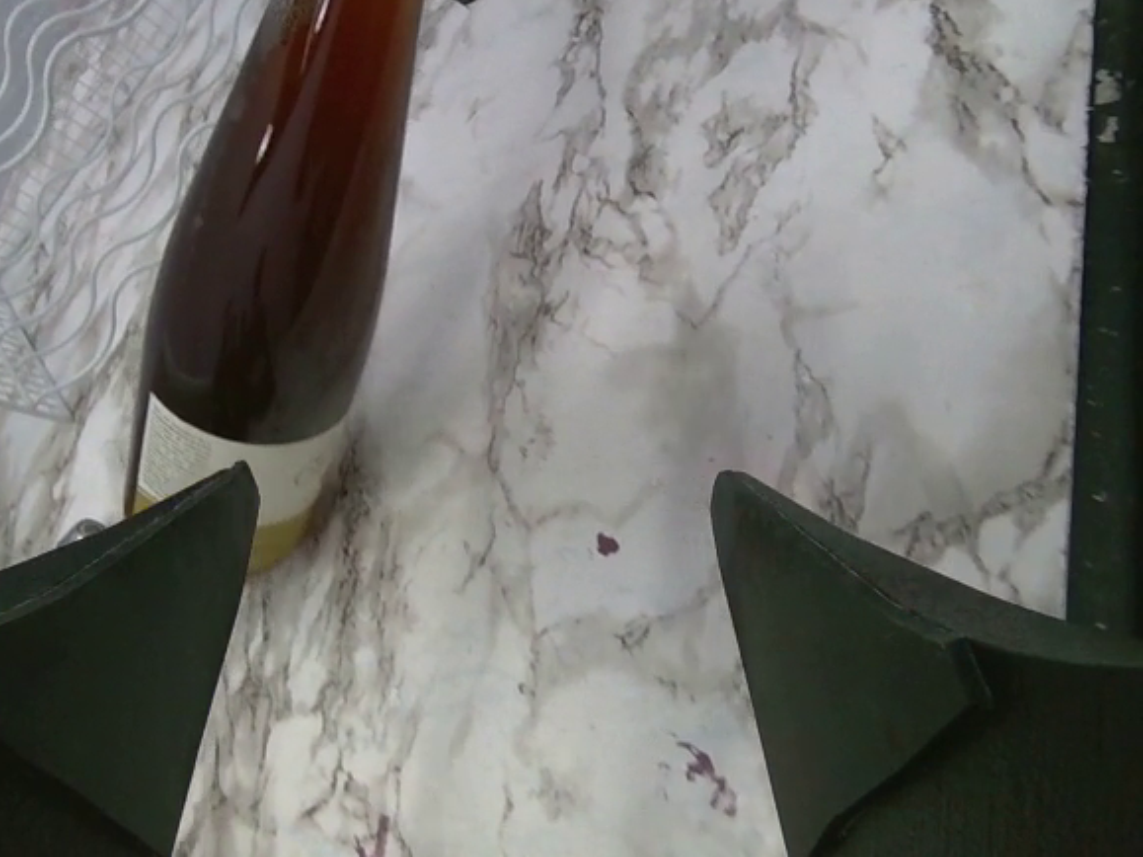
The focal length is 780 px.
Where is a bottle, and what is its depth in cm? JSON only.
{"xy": [267, 293], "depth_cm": 23.2}
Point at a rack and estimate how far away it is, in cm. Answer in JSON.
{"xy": [26, 226], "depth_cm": 58.8}
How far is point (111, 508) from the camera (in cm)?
42.8
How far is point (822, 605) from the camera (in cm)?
9.8
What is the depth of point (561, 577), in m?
0.29
